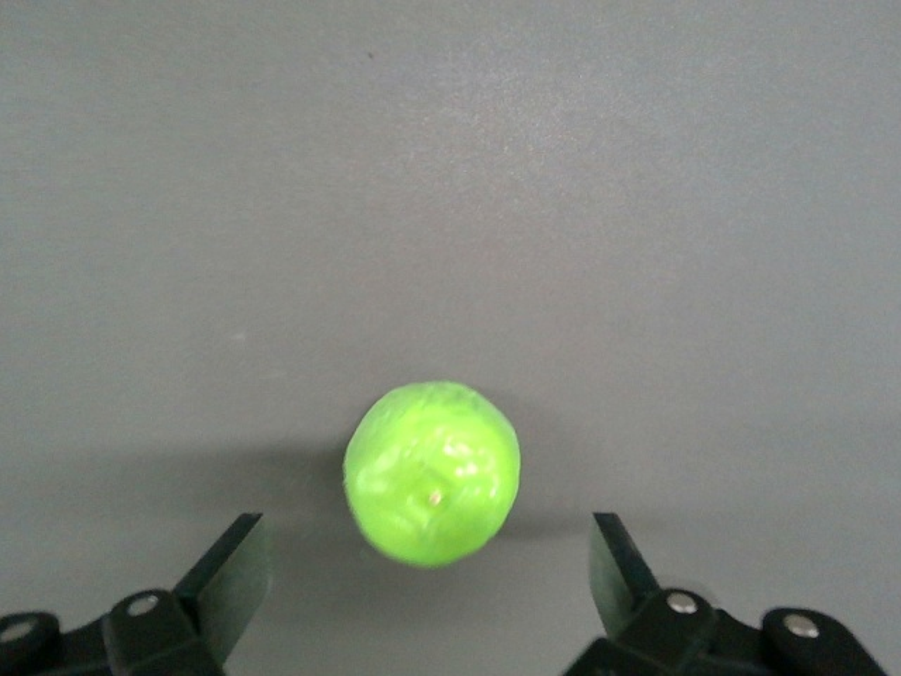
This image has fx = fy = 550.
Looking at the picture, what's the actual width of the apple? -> 71 millimetres.
